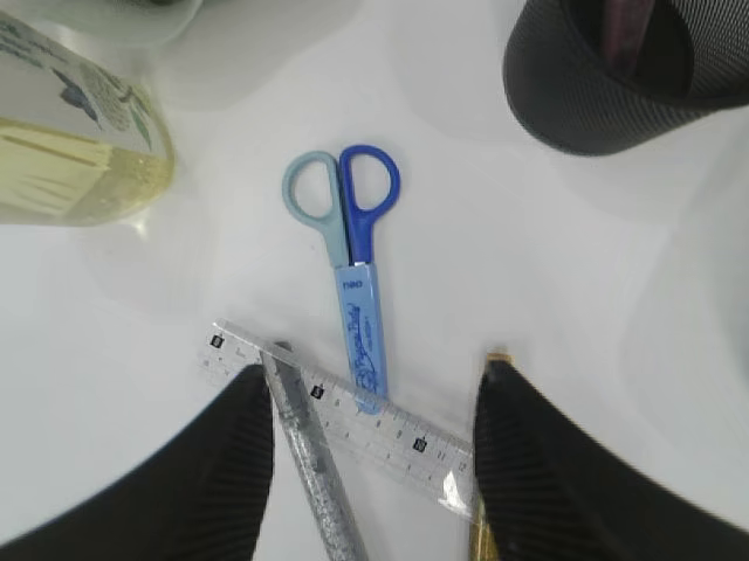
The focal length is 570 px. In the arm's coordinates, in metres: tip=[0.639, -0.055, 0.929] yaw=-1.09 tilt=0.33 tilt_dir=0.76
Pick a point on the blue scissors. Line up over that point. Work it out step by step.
Blue scissors: pixel (352, 258)
Spot straight below the gripper: (394, 278)
Gap right in the picture: about -0.019 m
Gap up in the picture: about 0.009 m
Picture right, in the arm's axes = (cos(yaw), sin(yaw)) = (cos(-1.09), sin(-1.09)) = (0.462, -0.887)
Picture up, in the arm's axes = (-sin(yaw), cos(yaw)) = (0.887, 0.462)
Move = gap right * picture right + gap up * picture up = -0.019 * (0.462, -0.887) + 0.009 * (0.887, 0.462) = (-0.001, 0.021) m
Goal = tip + move = (0.639, -0.055) + (-0.001, 0.021) = (0.638, -0.034) m
Length of the move = sqrt((-0.001)^2 + 0.021^2) = 0.021 m
Lined up before the move (within 0.02 m)? 0.021 >= 0.02, so no
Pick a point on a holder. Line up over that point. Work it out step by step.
Holder: pixel (607, 95)
Spot straight below the gripper: (394, 278)
Gap right in the picture: about 0.068 m
Gap up in the picture: about 0.068 m
Picture right, in the arm's axes = (cos(yaw), sin(yaw)) = (cos(-1.09), sin(-1.09)) = (0.462, -0.887)
Picture up, in the arm's axes = (-sin(yaw), cos(yaw)) = (0.887, 0.462)
Move = gap right * picture right + gap up * picture up = 0.068 * (0.462, -0.887) + 0.068 * (0.887, 0.462) = (0.092, -0.029) m
Goal = tip + move = (0.639, -0.055) + (0.092, -0.029) = (0.731, -0.084) m
Length of the move = sqrt(0.092^2 + (-0.029)^2) = 0.096 m
Lined up before the move (within 0.02 m)? 0.096 >= 0.02, so no
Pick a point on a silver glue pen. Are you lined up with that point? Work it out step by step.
Silver glue pen: pixel (311, 468)
Spot straight below the gripper: (394, 278)
Gap right in the picture: about -0.037 m
Gap up in the picture: about -0.084 m
Picture right, in the arm's axes = (cos(yaw), sin(yaw)) = (cos(-1.09), sin(-1.09)) = (0.462, -0.887)
Picture up, in the arm's axes = (-sin(yaw), cos(yaw)) = (0.887, 0.462)
Move = gap right * picture right + gap up * picture up = -0.037 * (0.462, -0.887) + (-0.084) * (0.887, 0.462) = (-0.092, -0.006) m
Goal = tip + move = (0.639, -0.055) + (-0.092, -0.006) = (0.547, -0.061) m
Length of the move = sqrt((-0.092)^2 + (-0.006)^2) = 0.092 m
Lined up (within 0.02 m)? 0.092 >= 0.02, so no
